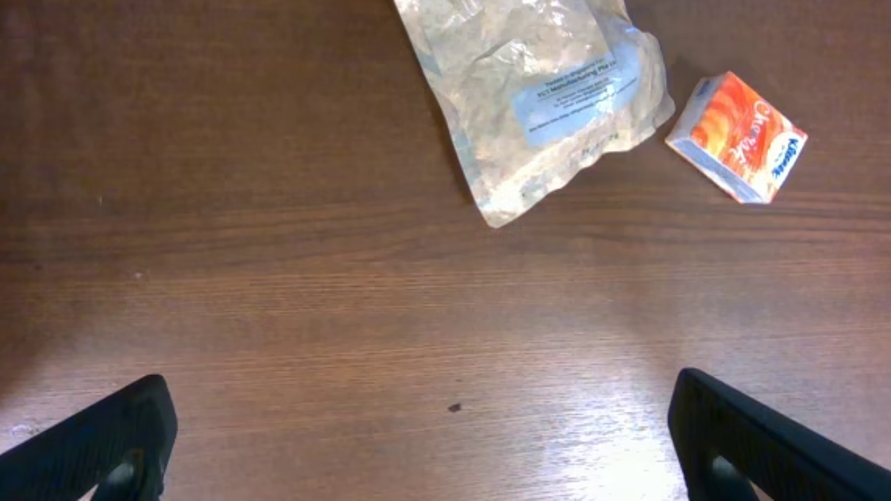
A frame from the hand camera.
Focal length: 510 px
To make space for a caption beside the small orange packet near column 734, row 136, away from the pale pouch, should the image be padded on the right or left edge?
Right
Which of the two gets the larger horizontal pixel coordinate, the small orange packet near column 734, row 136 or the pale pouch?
The small orange packet
